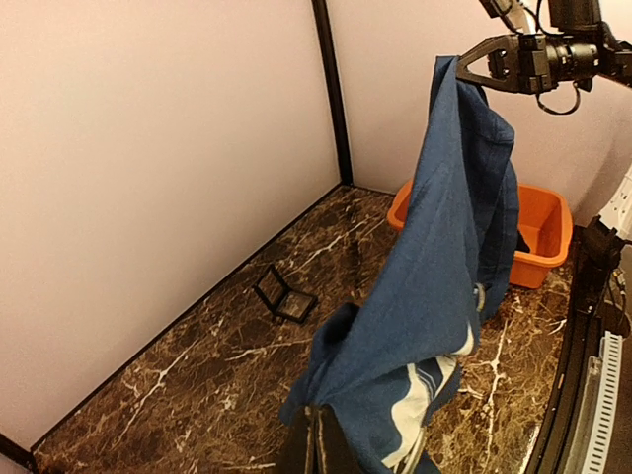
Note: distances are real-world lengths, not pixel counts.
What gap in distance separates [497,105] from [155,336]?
3.102ft

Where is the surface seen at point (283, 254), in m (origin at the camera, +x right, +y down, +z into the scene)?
(-0.058, 0.039, 0.822)

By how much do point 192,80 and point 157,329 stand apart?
542mm

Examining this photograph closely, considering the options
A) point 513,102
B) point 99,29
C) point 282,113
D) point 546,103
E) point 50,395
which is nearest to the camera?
point 99,29

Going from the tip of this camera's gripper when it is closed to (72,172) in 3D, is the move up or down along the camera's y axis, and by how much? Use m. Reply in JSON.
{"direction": "up", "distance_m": 0.167}

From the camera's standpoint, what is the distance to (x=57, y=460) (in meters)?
0.422

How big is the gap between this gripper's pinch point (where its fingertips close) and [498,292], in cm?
43.2

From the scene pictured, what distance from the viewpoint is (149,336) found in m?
0.680

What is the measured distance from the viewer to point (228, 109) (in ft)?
2.308

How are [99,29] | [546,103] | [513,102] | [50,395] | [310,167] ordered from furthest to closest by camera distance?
1. [310,167]
2. [513,102]
3. [546,103]
4. [50,395]
5. [99,29]

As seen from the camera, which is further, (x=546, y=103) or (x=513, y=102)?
(x=513, y=102)

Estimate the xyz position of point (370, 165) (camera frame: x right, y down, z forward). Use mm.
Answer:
(200, -231, 1050)

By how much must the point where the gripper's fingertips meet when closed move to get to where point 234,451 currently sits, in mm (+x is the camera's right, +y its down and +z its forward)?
(-115, 274, 350)

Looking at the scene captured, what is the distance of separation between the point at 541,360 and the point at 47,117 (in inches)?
35.97

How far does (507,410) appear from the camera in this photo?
40.7 cm

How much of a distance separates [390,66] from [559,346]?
0.760 m

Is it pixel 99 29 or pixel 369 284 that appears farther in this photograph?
pixel 369 284

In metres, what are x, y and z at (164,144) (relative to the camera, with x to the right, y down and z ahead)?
(-0.282, -0.183, 0.609)

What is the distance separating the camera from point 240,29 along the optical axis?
0.655 metres

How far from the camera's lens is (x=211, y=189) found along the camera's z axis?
2.391ft

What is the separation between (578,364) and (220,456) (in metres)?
0.607

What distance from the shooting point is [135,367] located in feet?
1.968

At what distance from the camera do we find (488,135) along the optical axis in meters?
0.326

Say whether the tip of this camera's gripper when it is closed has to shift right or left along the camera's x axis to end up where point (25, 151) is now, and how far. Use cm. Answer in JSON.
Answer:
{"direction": "left", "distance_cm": 45.6}

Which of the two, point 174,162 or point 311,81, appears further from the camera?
point 311,81

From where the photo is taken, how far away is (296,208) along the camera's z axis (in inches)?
38.34

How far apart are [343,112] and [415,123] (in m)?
0.237
